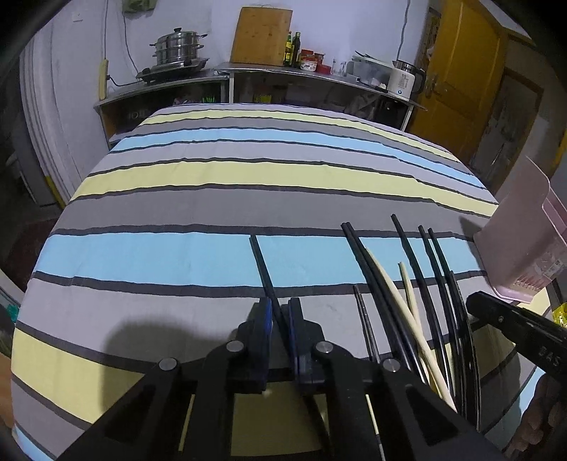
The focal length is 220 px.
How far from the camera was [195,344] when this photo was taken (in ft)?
0.357

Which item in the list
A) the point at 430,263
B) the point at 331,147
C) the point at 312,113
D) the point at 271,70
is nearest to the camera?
the point at 430,263

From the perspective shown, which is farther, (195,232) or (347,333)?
(195,232)

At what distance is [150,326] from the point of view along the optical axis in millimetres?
109

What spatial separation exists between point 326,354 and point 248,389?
0.032 meters

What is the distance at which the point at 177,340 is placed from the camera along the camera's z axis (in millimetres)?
108

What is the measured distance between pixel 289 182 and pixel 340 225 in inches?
2.66

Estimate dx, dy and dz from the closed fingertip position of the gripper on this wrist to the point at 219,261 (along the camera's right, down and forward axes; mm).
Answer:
(-41, -26, 14)

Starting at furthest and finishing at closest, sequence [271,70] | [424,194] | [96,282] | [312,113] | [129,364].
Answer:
1. [271,70]
2. [312,113]
3. [424,194]
4. [96,282]
5. [129,364]

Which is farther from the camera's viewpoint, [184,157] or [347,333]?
[184,157]

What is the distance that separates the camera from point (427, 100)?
2.989ft

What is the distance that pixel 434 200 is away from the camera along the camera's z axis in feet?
0.760

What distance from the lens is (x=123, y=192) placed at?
17.5 centimetres

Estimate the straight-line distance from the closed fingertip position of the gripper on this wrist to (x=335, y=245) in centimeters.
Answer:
6.6

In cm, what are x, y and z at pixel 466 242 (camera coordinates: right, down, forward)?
(22.5, -0.6, 19.2)

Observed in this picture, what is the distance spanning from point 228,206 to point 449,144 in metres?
1.874

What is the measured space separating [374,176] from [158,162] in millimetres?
258

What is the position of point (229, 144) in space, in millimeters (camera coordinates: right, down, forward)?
(-65, -130, 246)

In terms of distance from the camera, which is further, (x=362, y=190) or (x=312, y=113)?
(x=312, y=113)

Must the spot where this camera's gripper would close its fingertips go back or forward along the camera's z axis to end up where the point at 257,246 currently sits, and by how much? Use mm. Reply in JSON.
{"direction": "forward", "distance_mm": 25}

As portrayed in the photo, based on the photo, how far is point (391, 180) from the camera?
0.238 metres

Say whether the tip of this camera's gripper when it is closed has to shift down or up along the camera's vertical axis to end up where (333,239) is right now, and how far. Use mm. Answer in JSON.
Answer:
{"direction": "up", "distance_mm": 41}

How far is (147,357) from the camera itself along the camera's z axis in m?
0.098

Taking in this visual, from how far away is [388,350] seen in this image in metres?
0.116

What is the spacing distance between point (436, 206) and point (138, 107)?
1.376 m

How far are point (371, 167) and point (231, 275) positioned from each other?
222 millimetres

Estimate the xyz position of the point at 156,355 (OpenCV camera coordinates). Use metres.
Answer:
(-0.072, 0.062, 0.100)
